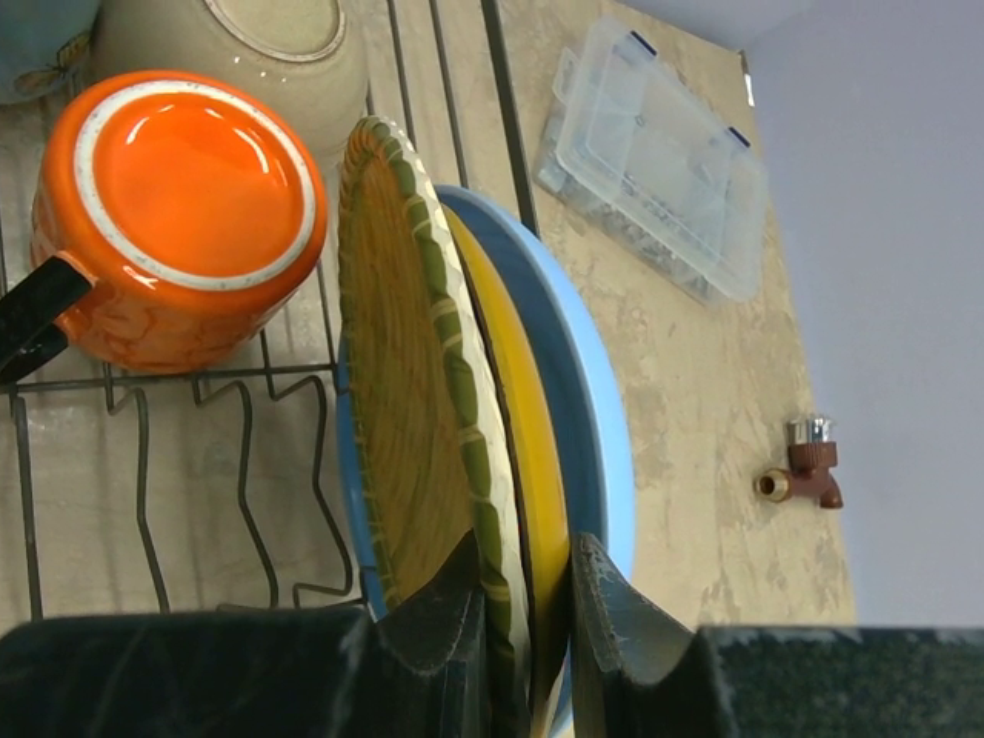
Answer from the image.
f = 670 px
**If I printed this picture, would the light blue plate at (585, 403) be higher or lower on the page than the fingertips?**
higher

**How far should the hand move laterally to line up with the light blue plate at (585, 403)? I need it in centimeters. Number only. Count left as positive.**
-1.3

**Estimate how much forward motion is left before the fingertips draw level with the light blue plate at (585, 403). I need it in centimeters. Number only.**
3.6

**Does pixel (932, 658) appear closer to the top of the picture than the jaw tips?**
no

